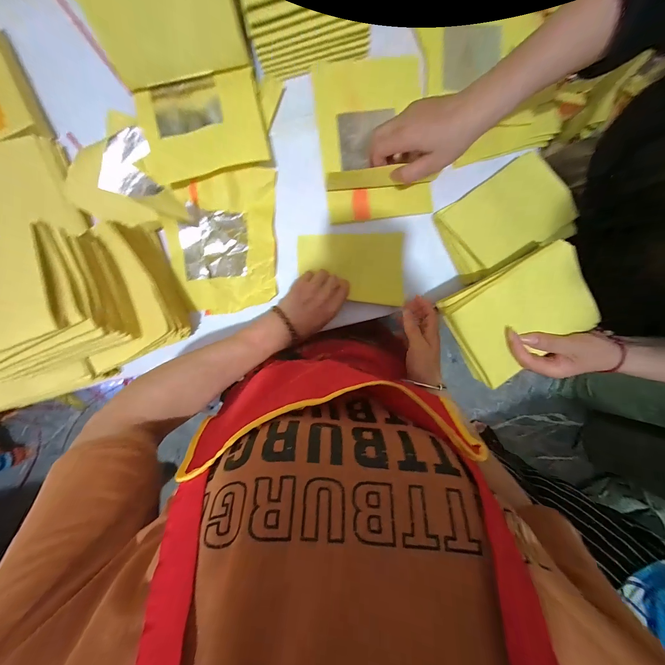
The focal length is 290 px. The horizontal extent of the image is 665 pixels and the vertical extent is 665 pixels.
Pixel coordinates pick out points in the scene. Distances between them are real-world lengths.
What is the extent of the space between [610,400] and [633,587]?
34.85 inches

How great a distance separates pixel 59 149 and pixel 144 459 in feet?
1.619

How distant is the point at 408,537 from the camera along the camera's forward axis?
6.05 inches

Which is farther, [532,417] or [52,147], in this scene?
[532,417]

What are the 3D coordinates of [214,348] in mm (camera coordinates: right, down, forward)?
(-135, 18, 329)

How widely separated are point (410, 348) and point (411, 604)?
26.6cm

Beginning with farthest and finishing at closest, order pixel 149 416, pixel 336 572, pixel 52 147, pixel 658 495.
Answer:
pixel 658 495 → pixel 52 147 → pixel 149 416 → pixel 336 572

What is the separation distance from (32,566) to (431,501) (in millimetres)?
228

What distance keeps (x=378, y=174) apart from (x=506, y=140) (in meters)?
0.226

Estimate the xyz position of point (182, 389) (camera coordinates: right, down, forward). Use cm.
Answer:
(-15.9, 6.1, 30.4)

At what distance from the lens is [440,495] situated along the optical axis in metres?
0.166

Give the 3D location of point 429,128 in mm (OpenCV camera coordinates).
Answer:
(119, -249, 351)

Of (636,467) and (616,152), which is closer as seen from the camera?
(616,152)

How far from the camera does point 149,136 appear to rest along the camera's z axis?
393mm

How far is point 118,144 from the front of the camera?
1.376ft

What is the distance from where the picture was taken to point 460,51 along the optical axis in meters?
0.462

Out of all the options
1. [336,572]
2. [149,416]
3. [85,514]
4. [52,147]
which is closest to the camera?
[336,572]

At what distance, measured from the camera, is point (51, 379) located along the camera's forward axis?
41.5 centimetres

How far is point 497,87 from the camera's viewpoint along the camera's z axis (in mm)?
315

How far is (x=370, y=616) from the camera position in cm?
12.8

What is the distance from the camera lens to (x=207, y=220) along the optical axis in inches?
17.19

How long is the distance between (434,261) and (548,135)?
26.1 centimetres
